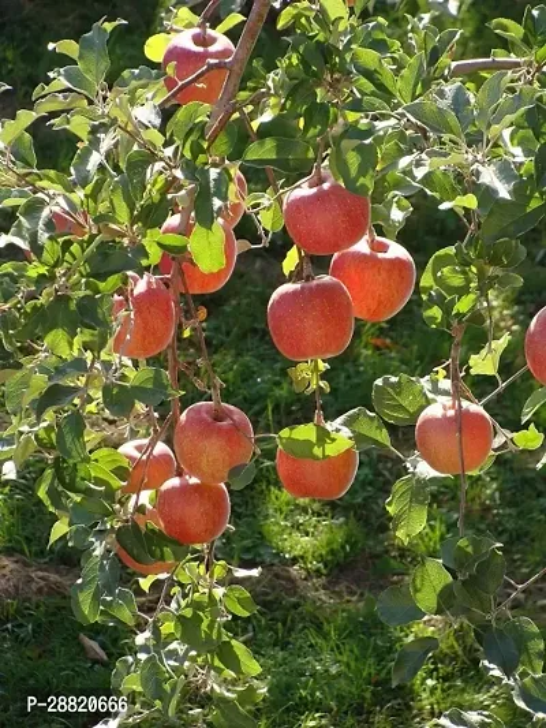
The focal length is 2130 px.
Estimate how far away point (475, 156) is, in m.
1.894
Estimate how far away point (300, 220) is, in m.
2.036
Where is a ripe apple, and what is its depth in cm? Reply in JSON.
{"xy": [325, 216], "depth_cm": 202.1}
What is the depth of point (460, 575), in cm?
205.0
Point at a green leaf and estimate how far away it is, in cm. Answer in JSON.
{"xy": [313, 441], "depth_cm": 215.8}
